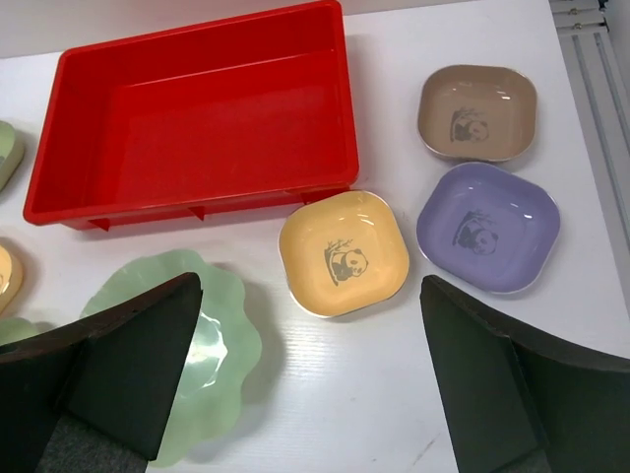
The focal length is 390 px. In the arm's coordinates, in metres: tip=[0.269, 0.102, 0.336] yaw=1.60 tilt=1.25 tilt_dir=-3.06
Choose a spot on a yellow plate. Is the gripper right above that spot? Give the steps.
Yellow plate: at (345, 255)
Where the gripper would land: (372, 351)
Error right in the picture ≈ -0.029 m
Error up in the picture ≈ 0.116 m
Picture right, in the arm's axes = (cos(yaw), sin(yaw)) = (cos(1.60), sin(1.60)) = (-0.029, 1.000)
Picture up, in the arm's axes = (-sin(yaw), cos(yaw)) = (-1.000, -0.029)
Move = error right × picture right + error up × picture up = -0.029 × (-0.029, 1.000) + 0.116 × (-1.000, -0.029) = (-0.115, -0.032) m
New position = tip + move = (0.269, 0.102) + (-0.115, -0.032) = (0.154, 0.070) m
Length of the move = √((-0.115)² + (-0.032)²) = 0.119 m
Lined up (within 0.02 m)? 0.119 ≥ 0.02, so no
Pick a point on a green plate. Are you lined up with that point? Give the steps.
Green plate: at (223, 354)
Where the gripper would land: (372, 351)
Error right in the picture ≈ -0.178 m
Error up in the picture ≈ -0.001 m
Picture right, in the arm's axes = (cos(yaw), sin(yaw)) = (cos(1.60), sin(1.60)) = (-0.029, 1.000)
Picture up, in the arm's axes = (-sin(yaw), cos(yaw)) = (-1.000, -0.029)
Move = error right × picture right + error up × picture up = -0.178 × (-0.029, 1.000) + (-0.001) × (-1.000, -0.029) = (0.006, -0.178) m
New position = tip + move = (0.269, 0.102) + (0.006, -0.178) = (0.275, -0.076) m
Length of the move = √(0.006² + (-0.178)²) = 0.178 m
Lined up (within 0.02 m)? 0.178 ≥ 0.02, so no
